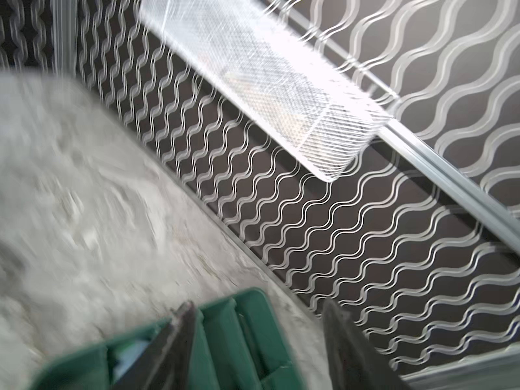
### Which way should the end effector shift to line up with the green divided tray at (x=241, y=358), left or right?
Left

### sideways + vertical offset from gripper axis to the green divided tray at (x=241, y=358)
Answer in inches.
1.0 in left; 11.0 in down

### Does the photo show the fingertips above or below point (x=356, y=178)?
Below

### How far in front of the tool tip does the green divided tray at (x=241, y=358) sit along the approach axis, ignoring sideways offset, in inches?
5.1 in

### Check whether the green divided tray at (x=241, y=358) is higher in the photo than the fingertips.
No

